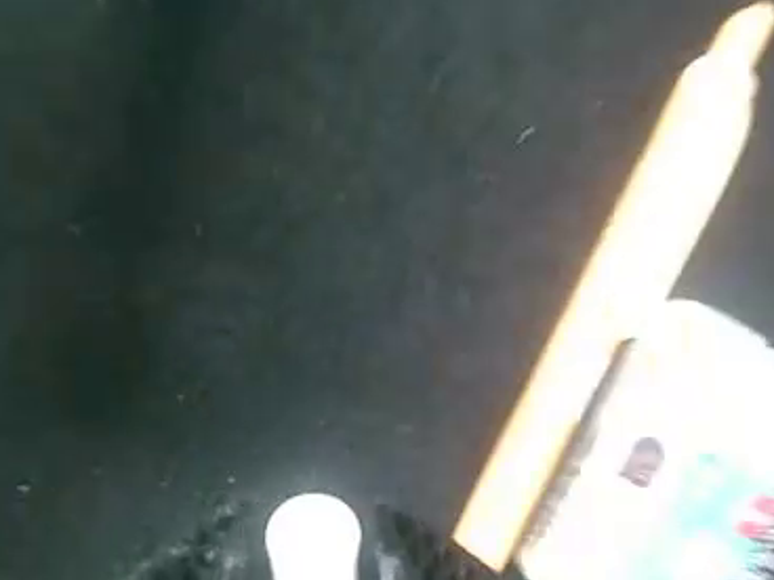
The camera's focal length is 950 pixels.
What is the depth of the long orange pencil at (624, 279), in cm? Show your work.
Physical size ~ 1.8 cm
Edges: (587, 261), (664, 300)
Apparent size = sqrt((664 - 587)**2 + (300 - 261)**2) = 86 px
Depth = focal length * physical size / apparent size = 950 * 1.8 / 86 = 19.9 cm
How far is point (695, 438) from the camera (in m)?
0.204
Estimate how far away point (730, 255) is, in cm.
19.8
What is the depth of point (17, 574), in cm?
20.1
